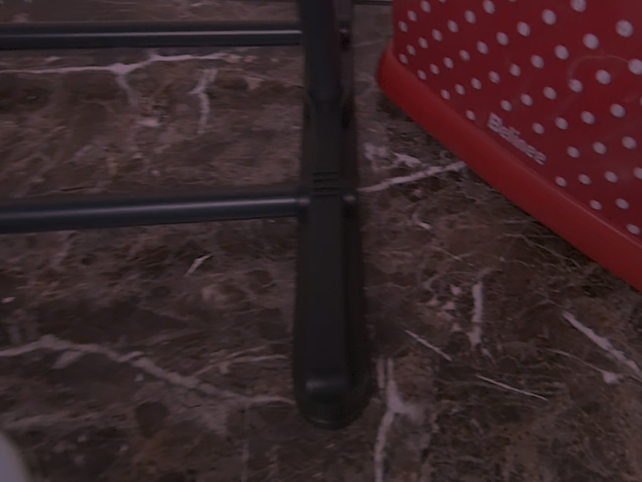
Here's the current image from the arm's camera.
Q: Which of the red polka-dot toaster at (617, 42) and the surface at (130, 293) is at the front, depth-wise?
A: The red polka-dot toaster at (617, 42) is closest.
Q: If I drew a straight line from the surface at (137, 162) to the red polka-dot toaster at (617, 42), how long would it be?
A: It comes to 12 in.
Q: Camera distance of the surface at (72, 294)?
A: Around 12 in.
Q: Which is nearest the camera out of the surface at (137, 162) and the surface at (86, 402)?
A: The nearer one is the surface at (86, 402).
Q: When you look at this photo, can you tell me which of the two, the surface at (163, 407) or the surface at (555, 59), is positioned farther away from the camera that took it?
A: The surface at (163, 407), it's more distant.
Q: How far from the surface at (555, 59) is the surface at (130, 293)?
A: About 11 in, straight-line.
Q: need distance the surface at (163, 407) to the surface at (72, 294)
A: Around 4 in.
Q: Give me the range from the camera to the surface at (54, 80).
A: Depth: 17 in.
